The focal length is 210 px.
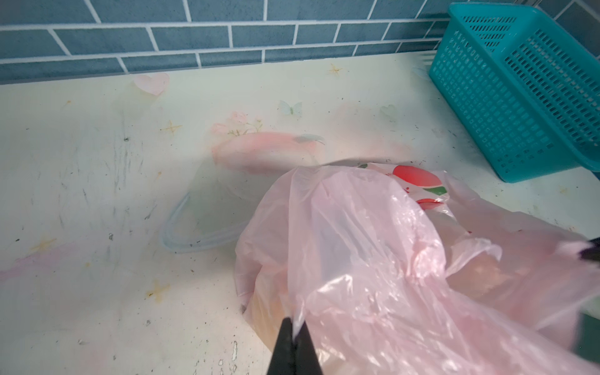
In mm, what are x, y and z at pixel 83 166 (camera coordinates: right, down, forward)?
(-278, -49, 280)

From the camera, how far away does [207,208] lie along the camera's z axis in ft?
0.927

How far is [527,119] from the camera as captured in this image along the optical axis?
0.318 metres

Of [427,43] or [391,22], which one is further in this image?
[427,43]

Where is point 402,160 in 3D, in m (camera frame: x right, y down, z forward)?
(0.192, -0.070, 0.366)

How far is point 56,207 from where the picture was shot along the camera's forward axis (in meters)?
0.256

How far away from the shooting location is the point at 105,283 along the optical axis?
0.234m

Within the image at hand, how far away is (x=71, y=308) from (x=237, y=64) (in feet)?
1.390

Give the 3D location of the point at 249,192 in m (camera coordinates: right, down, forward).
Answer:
(-0.062, -0.015, 0.301)

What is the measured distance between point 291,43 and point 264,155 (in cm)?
25.0

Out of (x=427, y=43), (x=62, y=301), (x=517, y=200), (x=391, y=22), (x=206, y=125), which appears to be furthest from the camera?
(x=427, y=43)

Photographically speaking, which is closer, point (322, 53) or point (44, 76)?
point (44, 76)

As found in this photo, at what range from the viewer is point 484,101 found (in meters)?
0.372

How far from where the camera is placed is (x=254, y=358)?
22.9cm

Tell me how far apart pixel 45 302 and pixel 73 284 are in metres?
0.027

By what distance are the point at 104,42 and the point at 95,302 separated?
1.171 ft

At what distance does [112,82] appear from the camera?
1.098 feet

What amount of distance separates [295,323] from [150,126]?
13.93 inches

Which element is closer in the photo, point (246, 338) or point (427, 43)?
point (246, 338)

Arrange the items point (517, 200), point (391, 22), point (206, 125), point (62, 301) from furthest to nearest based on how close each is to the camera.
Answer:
point (391, 22)
point (517, 200)
point (206, 125)
point (62, 301)

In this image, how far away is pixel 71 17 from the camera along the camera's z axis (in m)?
0.292

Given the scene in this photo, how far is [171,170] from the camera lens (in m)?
0.296

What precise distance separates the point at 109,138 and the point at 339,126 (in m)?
0.356
